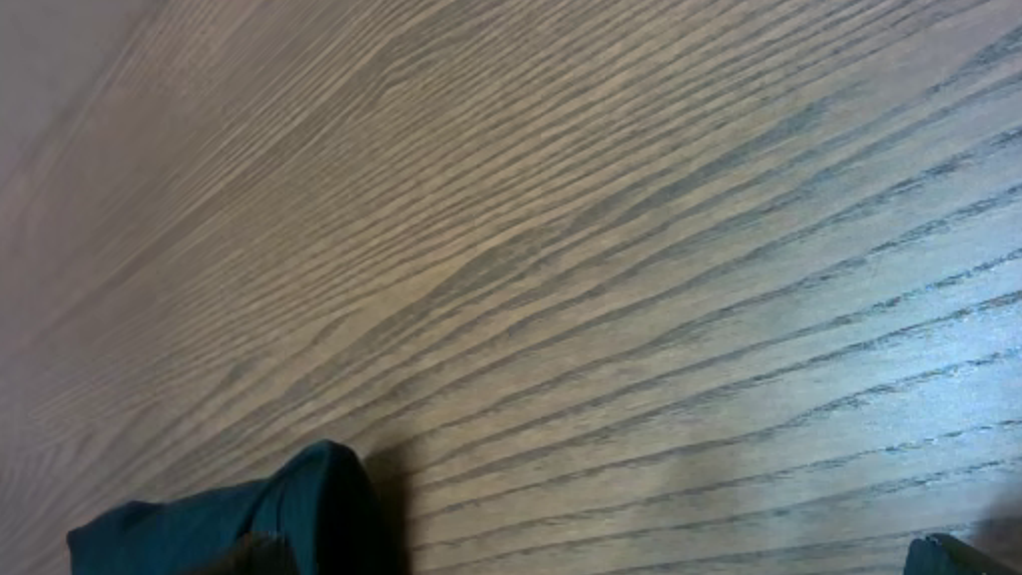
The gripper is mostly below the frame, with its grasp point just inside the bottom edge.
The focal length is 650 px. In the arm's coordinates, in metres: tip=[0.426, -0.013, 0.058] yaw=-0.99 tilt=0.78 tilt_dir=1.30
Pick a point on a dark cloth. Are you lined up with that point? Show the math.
Dark cloth: at (287, 497)
Going straight down, the gripper lands at: (760, 509)
Error right in the image ~ -0.139 m
Error up in the image ~ -0.004 m
Image right, in the arm's axes = (cos(yaw), sin(yaw)) = (cos(-0.99), sin(-0.99)) = (0.549, -0.836)
Image up, in the arm's axes = (-sin(yaw), cos(yaw)) = (0.836, 0.549)
Move = error right * image right + error up * image up = -0.139 * (0.549, -0.836) + (-0.004) * (0.836, 0.549) = (-0.080, 0.114) m
Goal = tip + move = (0.426, -0.013) + (-0.080, 0.114) = (0.346, 0.101) m
Distance to move = sqrt((-0.080)**2 + 0.114**2) = 0.139 m
Lined up (within 0.02 m)? 0.139 >= 0.02, so no
